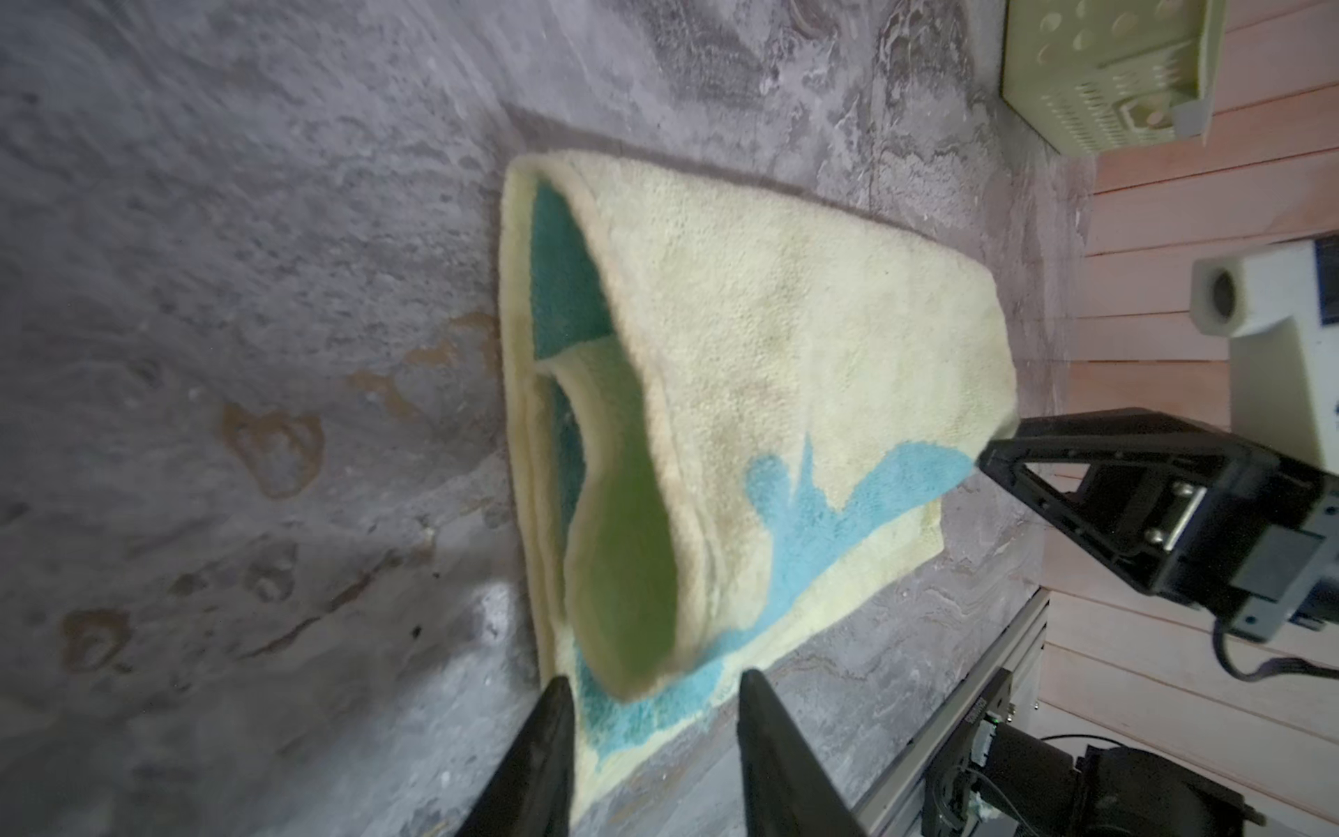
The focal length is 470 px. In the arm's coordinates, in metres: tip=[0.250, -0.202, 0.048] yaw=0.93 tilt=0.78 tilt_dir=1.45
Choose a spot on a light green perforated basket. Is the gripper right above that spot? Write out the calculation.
Light green perforated basket: pixel (1109, 65)
Spot straight below the gripper: (575, 641)
Error right in the picture ≈ 0.297 m
Error up in the picture ≈ 0.213 m
Picture right, in the arm's axes = (cos(yaw), sin(yaw)) = (cos(0.93), sin(0.93)) = (0.598, 0.802)
Picture up, in the arm's axes = (-sin(yaw), cos(yaw)) = (-0.802, 0.598)
Move = error right · picture right + error up · picture up = 0.297 · (0.598, 0.802) + 0.213 · (-0.802, 0.598) = (0.007, 0.366) m
Goal = tip + move = (0.250, -0.202) + (0.007, 0.366) = (0.257, 0.164) m
Distance to move = √(0.007² + 0.366²) = 0.366 m
Lined up (within 0.02 m)? 0.366 ≥ 0.02, so no
